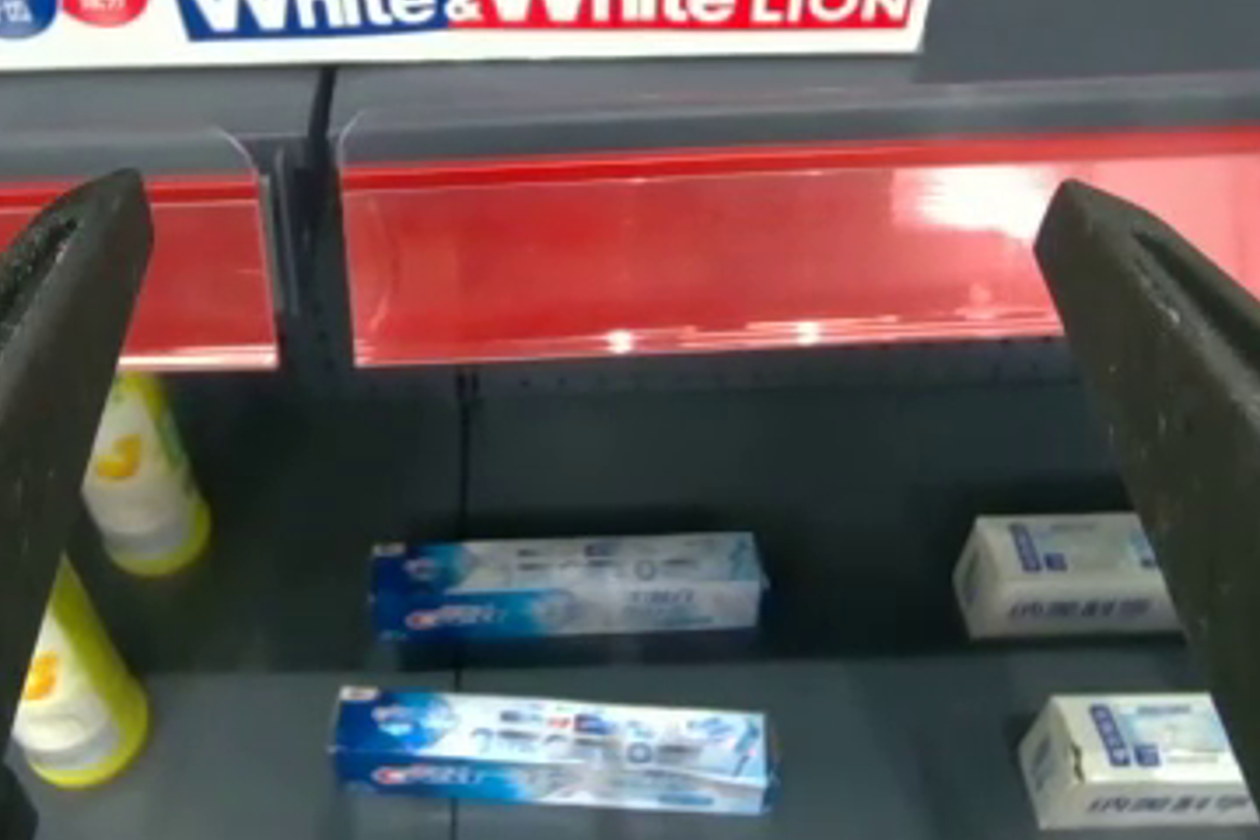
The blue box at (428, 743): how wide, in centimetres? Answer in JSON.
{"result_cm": 4.8}
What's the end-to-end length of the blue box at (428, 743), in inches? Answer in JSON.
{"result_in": 8.1}
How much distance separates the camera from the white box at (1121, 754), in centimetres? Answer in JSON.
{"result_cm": 50.4}
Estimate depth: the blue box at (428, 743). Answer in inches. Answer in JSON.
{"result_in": 20.9}
